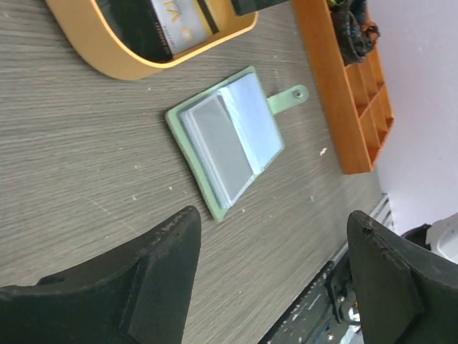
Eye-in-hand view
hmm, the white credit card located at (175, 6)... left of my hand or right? Left
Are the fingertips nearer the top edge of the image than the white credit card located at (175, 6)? No
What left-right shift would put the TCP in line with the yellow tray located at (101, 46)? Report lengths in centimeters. Left 10.2 centimeters
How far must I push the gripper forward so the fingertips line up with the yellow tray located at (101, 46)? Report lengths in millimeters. 107 millimeters
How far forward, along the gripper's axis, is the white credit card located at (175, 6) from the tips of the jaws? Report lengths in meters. 0.214 meters
